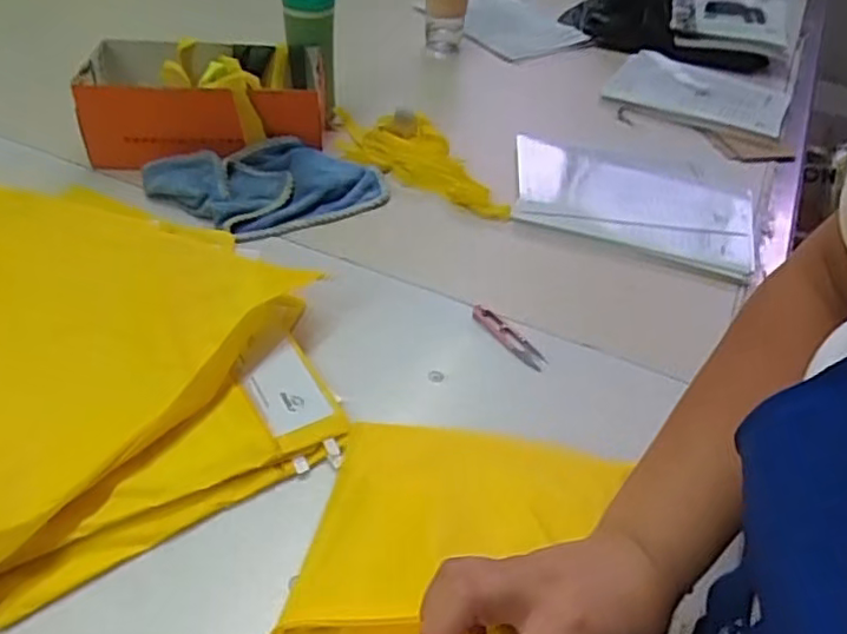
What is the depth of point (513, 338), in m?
0.740
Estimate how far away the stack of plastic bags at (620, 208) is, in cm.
98.9
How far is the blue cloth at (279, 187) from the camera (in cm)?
88.5
